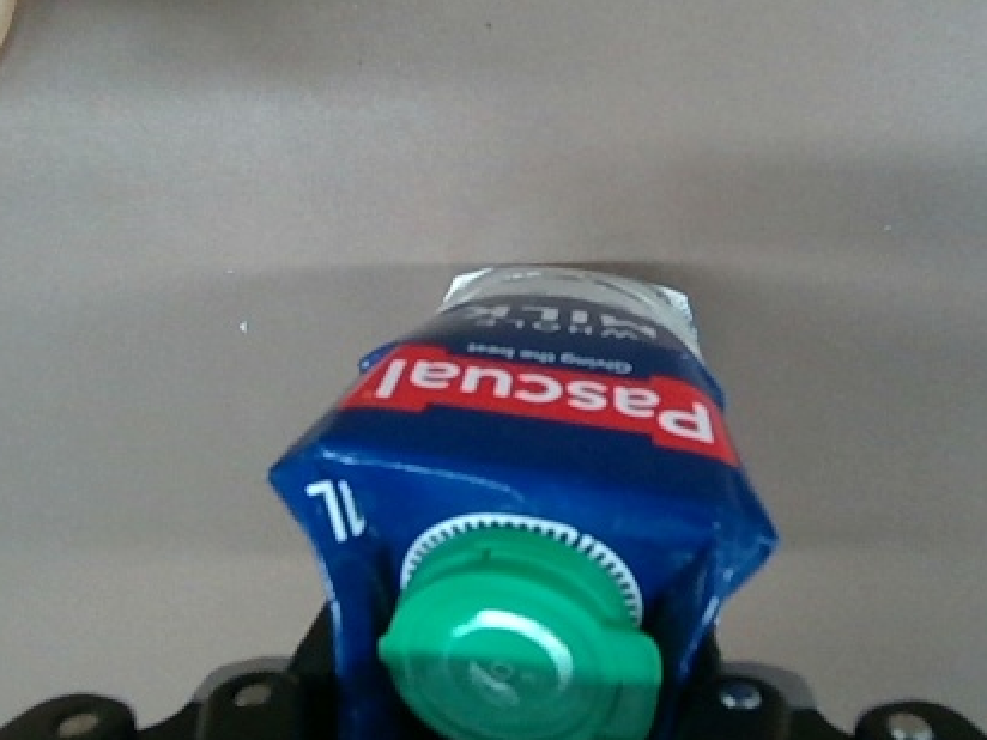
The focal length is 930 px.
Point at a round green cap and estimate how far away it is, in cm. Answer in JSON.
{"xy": [511, 650], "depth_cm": 11.1}
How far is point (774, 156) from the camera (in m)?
0.29
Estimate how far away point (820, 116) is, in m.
0.29
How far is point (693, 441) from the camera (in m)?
0.13
